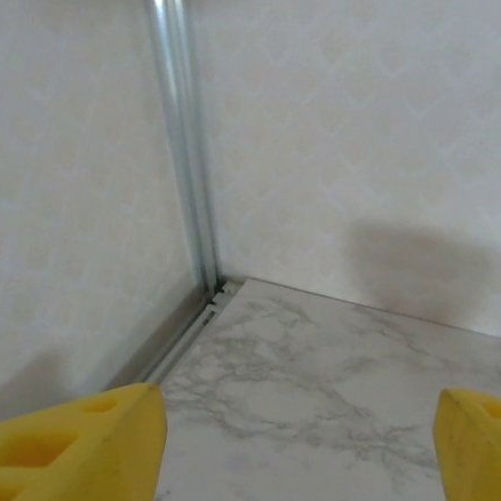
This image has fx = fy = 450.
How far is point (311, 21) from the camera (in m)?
0.450
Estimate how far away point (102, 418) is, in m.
0.075
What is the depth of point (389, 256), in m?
0.580
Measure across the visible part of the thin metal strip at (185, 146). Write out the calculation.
Real size: about 4.3 cm
Opposite edges: (170, 148), (203, 144)
Size in pixels = sqrt((203 - 170)^2 + (148 - 144)^2) = 33 px
